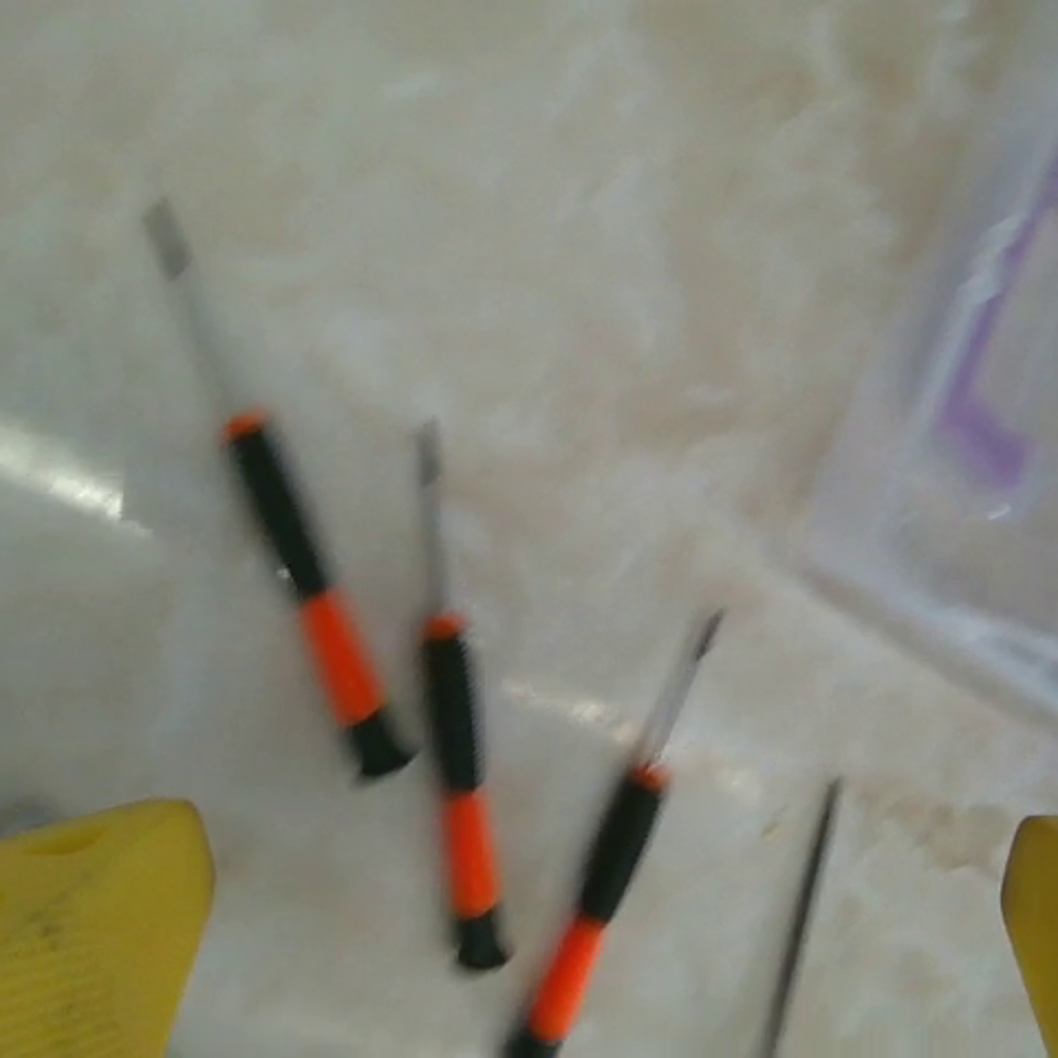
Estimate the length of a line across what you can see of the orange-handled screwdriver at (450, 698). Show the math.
Real span: about 14.3 cm
Opposite edges: (418, 434), (484, 970)
Span in pixels = sqrt((484 - 418)^2 + (970 - 434)^2) = 540 px
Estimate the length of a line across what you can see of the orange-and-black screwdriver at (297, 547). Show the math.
Real span: about 14.7 cm
Opposite edges: (158, 203), (387, 771)
Span in pixels = sqrt((387 - 158)^2 + (771 - 203)^2) = 612 px
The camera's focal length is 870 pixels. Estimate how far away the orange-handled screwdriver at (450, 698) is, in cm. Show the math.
Distance from the camera = focal length * real span / span in pixels = 870 * 14.3 / 540 = 23.0 cm
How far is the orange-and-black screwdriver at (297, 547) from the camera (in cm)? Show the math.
Distance from the camera = focal length * real span / span in pixels = 870 * 14.7 / 612 = 20.9 cm
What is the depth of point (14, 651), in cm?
19.4
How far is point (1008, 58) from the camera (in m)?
0.31
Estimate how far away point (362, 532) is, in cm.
22.4
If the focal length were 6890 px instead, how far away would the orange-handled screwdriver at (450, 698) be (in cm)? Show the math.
Distance from the camera = focal length * real span / span in pixels = 6890 * 14.3 / 540 = 182.5 cm
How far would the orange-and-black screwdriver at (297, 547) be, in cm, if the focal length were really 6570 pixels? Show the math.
Distance from the camera = focal length * real span / span in pixels = 6570 * 14.7 / 612 = 157.8 cm
